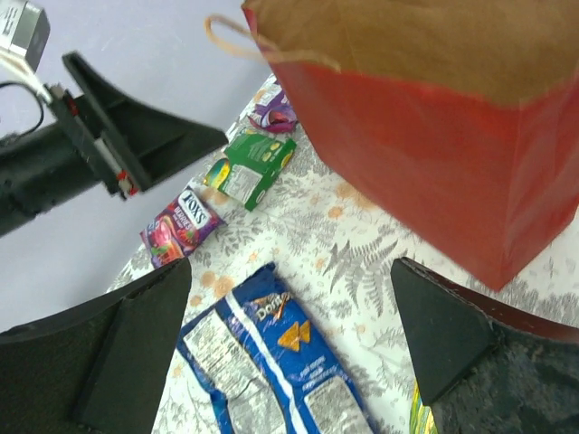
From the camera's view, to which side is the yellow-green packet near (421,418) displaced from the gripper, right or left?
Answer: right
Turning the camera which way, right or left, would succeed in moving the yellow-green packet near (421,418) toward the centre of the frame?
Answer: right
